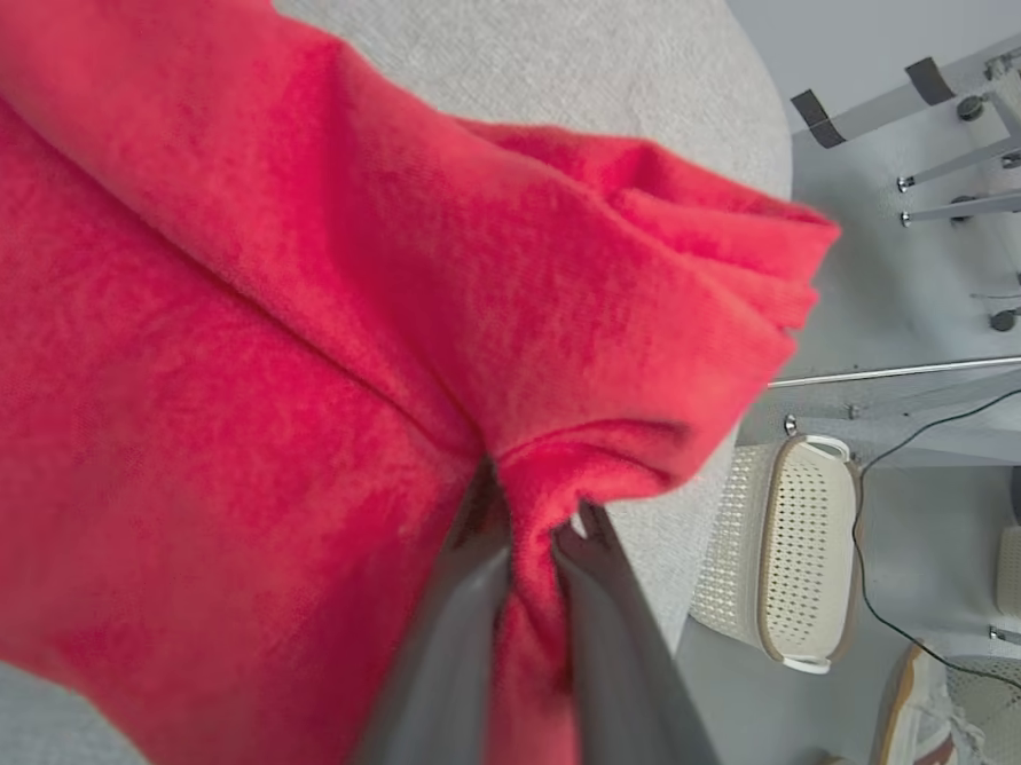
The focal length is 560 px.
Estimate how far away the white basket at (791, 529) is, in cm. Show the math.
Real size ≈ 41.7 cm
Opposite edges: (760, 648), (817, 436)
Apparent size = sqrt((817 - 760)^2 + (648 - 436)^2) = 220 px
Distance from the camera = focal length * real size / apparent size = 560 * 41.7 / 220 = 106.1 cm
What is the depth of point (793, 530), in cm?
109.7
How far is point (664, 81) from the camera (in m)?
0.265
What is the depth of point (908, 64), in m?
0.471
